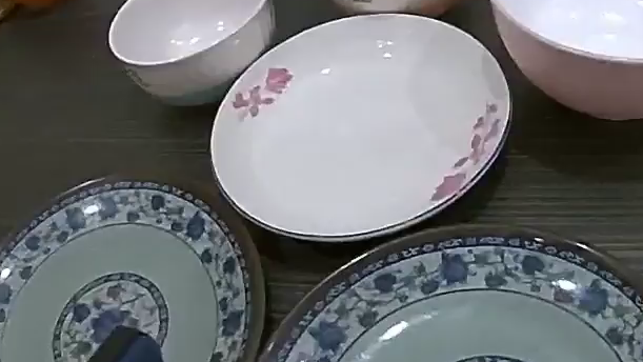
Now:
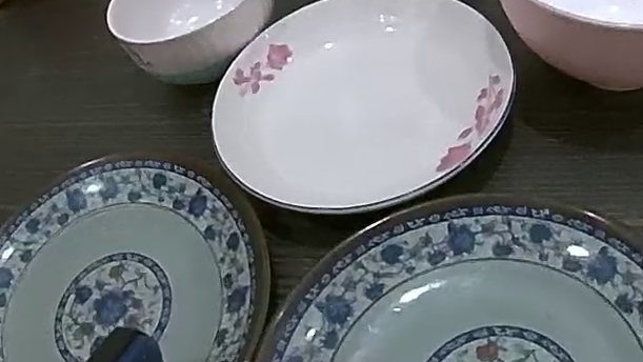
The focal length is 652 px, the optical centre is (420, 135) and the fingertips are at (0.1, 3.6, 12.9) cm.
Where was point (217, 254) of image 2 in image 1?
[213, 278]
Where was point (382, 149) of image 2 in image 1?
[377, 176]
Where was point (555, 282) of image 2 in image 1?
[546, 313]
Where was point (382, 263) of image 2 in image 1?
[375, 291]
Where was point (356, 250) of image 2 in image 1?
[350, 278]
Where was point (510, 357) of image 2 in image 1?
out of view
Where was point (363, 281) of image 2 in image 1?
[356, 309]
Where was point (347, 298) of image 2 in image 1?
[340, 325]
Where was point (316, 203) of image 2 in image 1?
[311, 230]
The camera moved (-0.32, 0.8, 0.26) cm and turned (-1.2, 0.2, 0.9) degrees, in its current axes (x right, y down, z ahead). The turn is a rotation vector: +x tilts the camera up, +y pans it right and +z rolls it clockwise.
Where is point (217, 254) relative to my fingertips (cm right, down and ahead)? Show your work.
Match in image 1: (213, 278)
Lens distortion: too large to triangulate
Depth ≈ 31.4 cm
Right of the camera ≈ -10.3 cm
Down from the camera ≈ 6.0 cm
From the fingertips = (right, down, depth) - fingertips = (-10.3, 6.0, 31.4) - (0.1, 3.6, 12.9) = (-10.4, 2.4, 18.5) cm
Would the fingertips close on that exact spot? no
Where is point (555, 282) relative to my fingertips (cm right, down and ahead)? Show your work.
Match in image 1: (546, 313)
Lens distortion: too large to triangulate
Depth ≈ 28.4 cm
Right of the camera ≈ 6.1 cm
Down from the camera ≈ 6.6 cm
From the fingertips = (right, down, depth) - fingertips = (6.1, 6.6, 28.4) - (0.1, 3.6, 12.9) = (6.0, 3.0, 15.5) cm
Would the fingertips close on that exact spot? no
